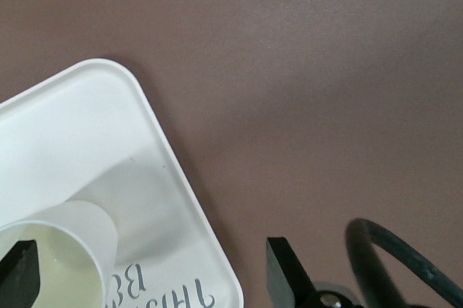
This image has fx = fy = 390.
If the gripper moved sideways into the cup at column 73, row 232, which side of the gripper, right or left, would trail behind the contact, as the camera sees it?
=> right
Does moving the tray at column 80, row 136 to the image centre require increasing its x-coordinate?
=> yes
